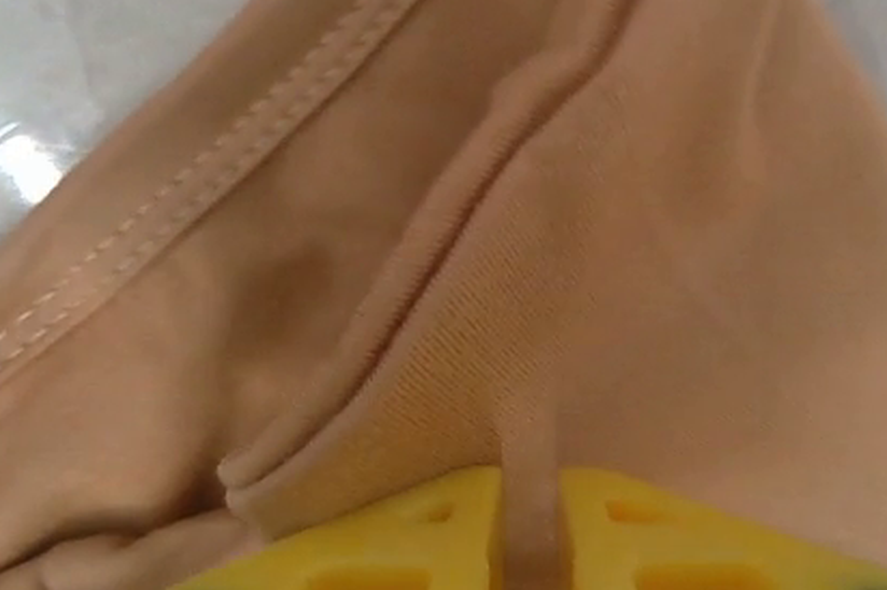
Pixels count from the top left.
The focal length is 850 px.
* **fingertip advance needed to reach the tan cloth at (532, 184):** 0.01 metres
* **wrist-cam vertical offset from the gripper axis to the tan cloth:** Up 0.03 metres
